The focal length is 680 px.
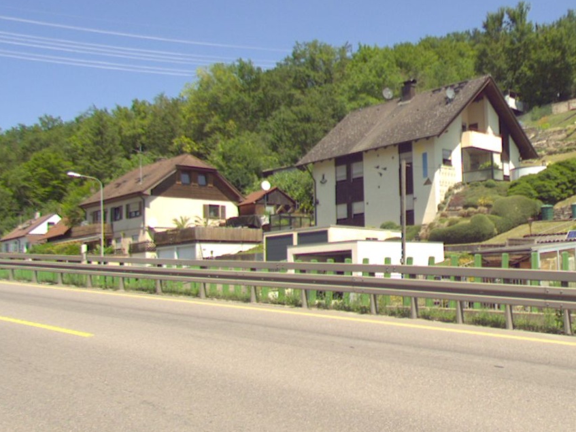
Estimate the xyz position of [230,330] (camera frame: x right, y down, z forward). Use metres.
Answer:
(-0.87, 1.76, 11.01)

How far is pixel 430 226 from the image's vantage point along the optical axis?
140 feet

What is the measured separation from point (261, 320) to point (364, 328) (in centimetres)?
231

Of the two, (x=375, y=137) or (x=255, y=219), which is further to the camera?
(x=255, y=219)

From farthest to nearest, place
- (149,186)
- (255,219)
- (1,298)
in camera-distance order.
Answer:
1. (149,186)
2. (255,219)
3. (1,298)

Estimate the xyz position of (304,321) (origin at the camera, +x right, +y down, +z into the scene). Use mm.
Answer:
(303, 1788, 11928)

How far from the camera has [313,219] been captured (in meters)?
51.9

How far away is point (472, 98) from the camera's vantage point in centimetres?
4424

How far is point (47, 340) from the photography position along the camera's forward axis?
1078 centimetres

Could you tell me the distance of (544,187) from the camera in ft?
133

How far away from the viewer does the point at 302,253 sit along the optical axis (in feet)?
107

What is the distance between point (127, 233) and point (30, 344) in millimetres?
52327

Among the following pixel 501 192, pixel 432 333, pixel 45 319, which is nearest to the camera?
pixel 432 333

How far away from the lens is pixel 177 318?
13005 mm

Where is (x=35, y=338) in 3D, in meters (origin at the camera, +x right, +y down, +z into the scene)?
(-3.77, 1.81, 11.08)

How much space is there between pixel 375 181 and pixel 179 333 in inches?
1460

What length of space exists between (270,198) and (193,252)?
14.2m

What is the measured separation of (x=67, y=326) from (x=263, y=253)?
38825mm

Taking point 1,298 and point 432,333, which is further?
point 1,298

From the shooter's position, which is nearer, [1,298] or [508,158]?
[1,298]

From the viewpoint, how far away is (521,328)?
1009 centimetres

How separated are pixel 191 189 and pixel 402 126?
22.7m

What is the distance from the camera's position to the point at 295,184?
68064 mm
